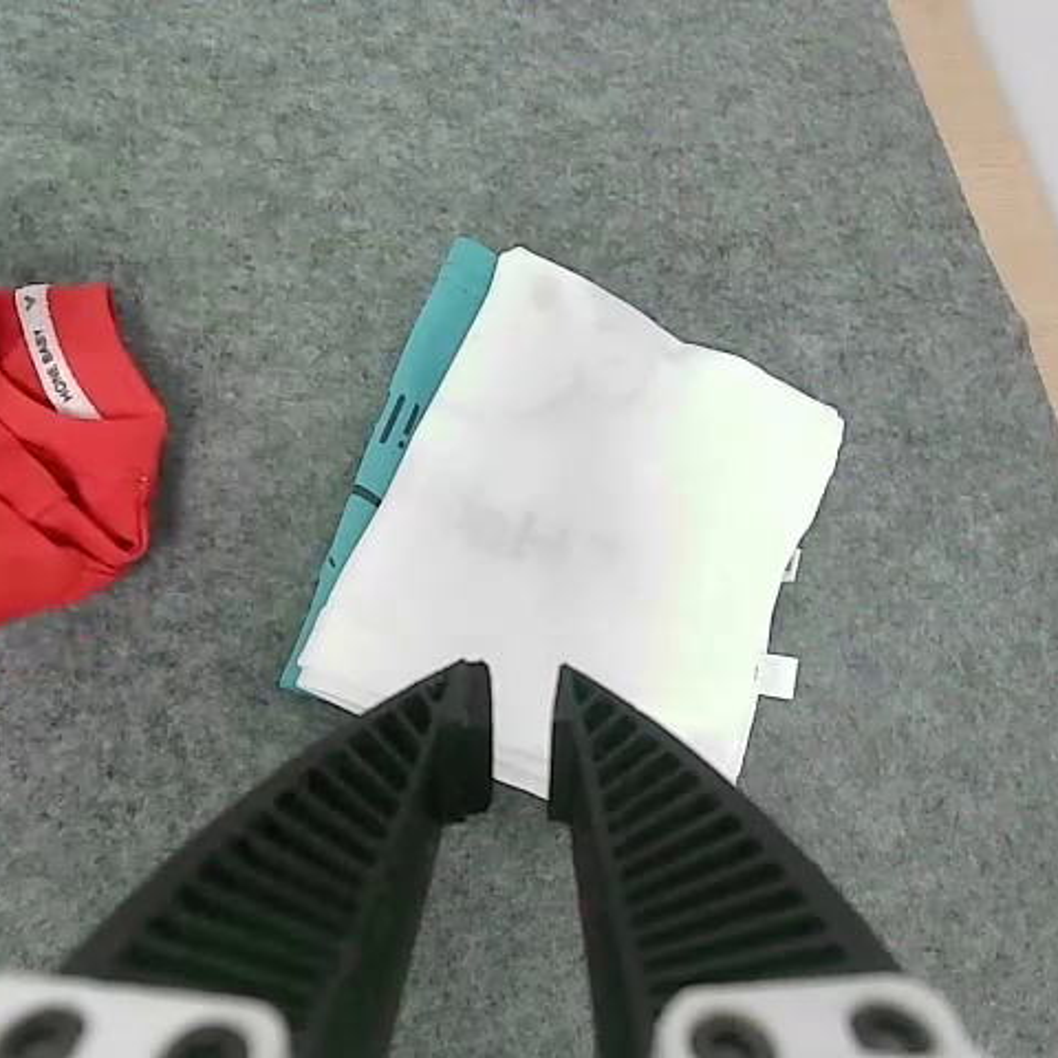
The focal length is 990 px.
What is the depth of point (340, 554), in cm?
32.6
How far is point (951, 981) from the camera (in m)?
0.361
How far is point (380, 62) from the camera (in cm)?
40.1
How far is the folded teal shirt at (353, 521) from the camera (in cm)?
34.0
